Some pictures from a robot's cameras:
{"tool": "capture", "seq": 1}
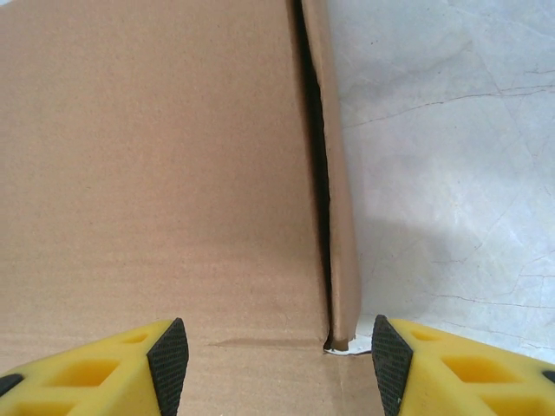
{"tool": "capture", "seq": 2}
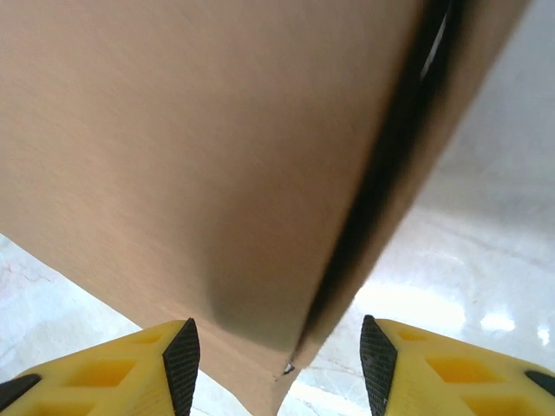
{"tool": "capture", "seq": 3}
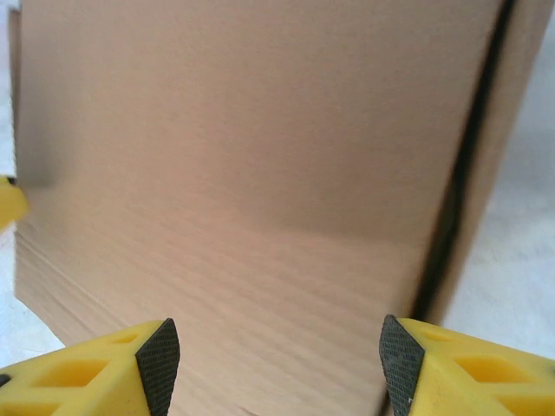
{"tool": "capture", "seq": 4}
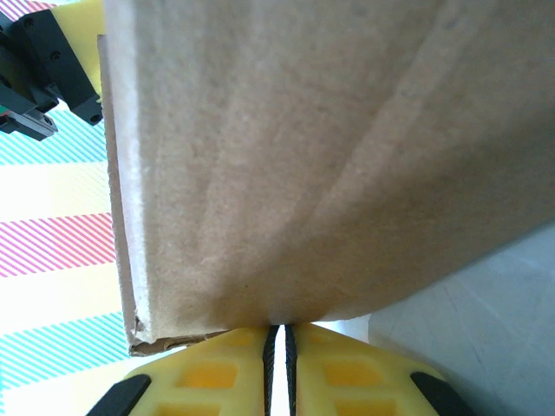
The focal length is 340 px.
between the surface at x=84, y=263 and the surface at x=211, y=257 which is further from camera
the surface at x=84, y=263
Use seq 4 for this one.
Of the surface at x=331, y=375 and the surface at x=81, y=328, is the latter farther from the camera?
yes
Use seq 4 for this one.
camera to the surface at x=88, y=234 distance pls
roughly 56.9 centimeters
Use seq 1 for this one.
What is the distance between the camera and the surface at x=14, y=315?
roughly 25.4 centimeters
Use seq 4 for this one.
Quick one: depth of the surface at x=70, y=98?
roughly 17.2 centimeters
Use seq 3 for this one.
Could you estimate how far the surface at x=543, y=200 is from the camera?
roughly 12.1 centimeters
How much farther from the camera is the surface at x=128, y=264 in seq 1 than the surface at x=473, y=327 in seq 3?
6.6 centimeters
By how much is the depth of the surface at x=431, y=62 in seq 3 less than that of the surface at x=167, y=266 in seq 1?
6.9 centimeters
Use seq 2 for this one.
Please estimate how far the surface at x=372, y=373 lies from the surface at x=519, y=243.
roughly 7.3 centimeters
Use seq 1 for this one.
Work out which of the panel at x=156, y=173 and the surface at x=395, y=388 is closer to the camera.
the surface at x=395, y=388
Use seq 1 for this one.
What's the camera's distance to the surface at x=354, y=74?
roughly 16.1 centimeters
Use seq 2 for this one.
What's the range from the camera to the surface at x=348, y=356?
roughly 15.4 centimeters
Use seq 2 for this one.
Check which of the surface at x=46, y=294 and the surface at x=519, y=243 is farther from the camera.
the surface at x=46, y=294
